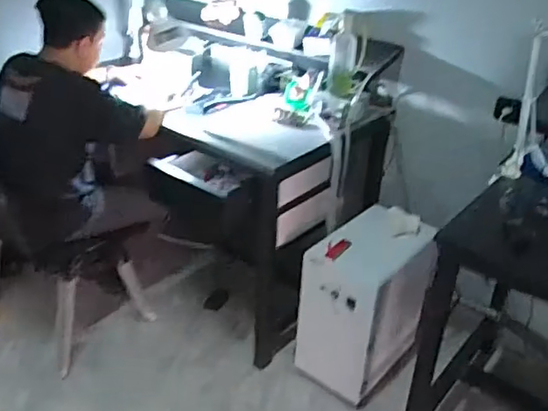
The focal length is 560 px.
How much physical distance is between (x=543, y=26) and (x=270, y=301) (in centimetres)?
111.2

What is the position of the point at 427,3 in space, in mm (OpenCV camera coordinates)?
(533, -704, 1954)

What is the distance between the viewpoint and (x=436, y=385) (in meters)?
1.854

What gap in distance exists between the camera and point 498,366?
6.433 feet

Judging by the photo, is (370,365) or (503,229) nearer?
(503,229)

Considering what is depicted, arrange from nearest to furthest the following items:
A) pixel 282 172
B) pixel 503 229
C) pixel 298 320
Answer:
pixel 503 229 → pixel 282 172 → pixel 298 320

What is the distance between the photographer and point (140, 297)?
2136 millimetres

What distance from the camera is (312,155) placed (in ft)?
5.755

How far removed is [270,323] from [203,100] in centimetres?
82.4

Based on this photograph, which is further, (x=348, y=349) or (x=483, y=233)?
(x=348, y=349)

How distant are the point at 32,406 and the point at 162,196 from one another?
824 mm

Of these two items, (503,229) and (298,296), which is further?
(298,296)

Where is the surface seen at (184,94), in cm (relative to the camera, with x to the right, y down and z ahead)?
(-32.2, -39.8, 202.0)

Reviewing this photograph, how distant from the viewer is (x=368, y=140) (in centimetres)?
212.7

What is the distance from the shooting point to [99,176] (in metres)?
1.899

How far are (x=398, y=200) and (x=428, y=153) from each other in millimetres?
227

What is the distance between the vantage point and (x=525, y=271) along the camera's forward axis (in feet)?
5.874

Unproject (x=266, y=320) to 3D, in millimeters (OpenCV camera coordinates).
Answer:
(-24, 373, 1825)

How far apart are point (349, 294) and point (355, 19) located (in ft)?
2.785

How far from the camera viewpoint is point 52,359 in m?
2.012

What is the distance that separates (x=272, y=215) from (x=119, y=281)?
71.0 cm

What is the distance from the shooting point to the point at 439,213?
2124 millimetres

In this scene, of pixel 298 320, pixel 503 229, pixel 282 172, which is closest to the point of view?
pixel 503 229
